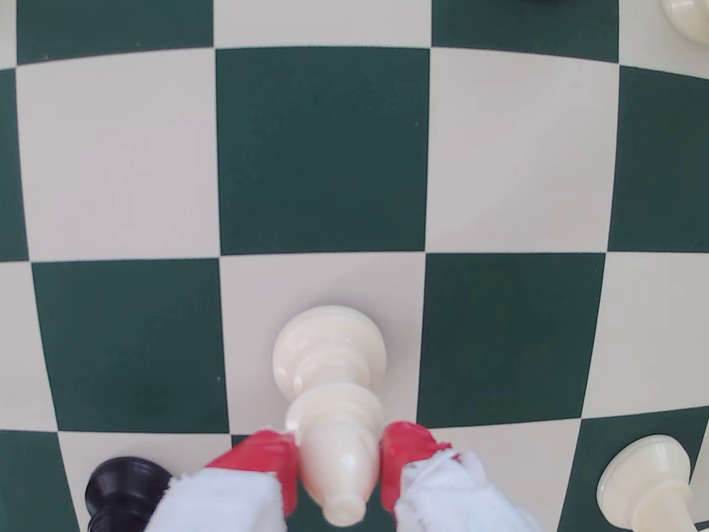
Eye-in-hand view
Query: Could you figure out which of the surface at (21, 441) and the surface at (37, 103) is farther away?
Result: The surface at (21, 441)
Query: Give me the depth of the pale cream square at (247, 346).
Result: Approximately 137 millimetres
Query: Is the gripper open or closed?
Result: Closed around a chess piece
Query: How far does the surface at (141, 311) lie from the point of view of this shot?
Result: Approximately 134 millimetres
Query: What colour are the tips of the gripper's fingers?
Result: Red
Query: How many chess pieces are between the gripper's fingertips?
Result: One
